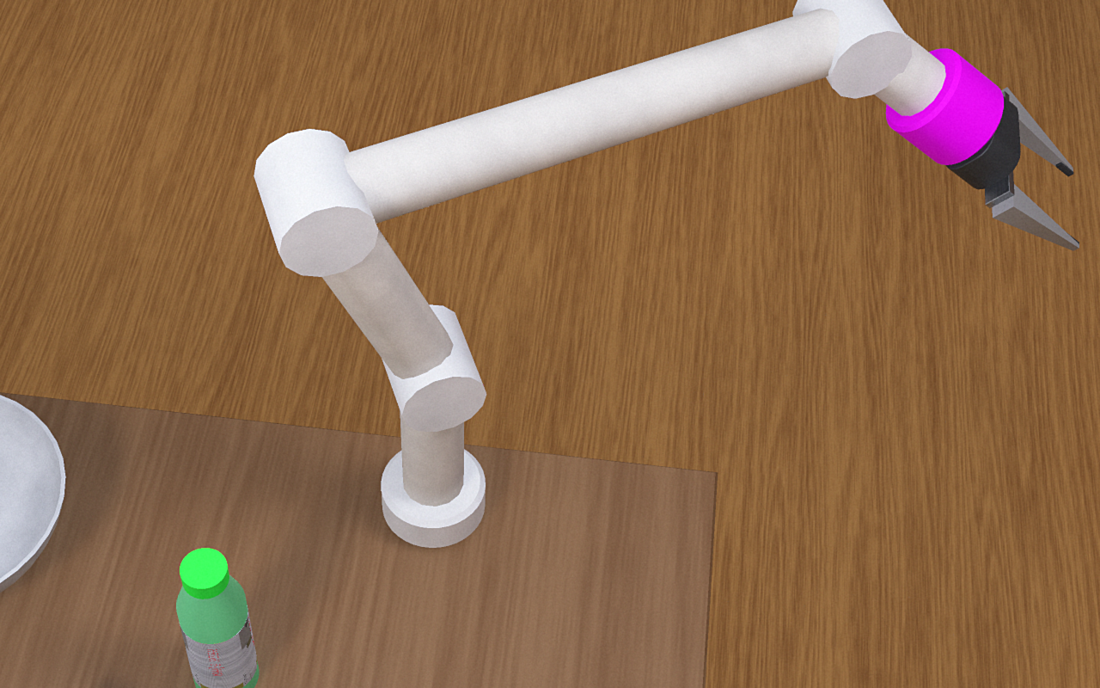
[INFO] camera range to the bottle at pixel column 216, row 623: 1.15 metres
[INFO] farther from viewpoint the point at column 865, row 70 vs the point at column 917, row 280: the point at column 917, row 280
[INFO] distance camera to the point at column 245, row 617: 1.17 metres
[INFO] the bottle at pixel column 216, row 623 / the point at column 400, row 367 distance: 0.20 metres
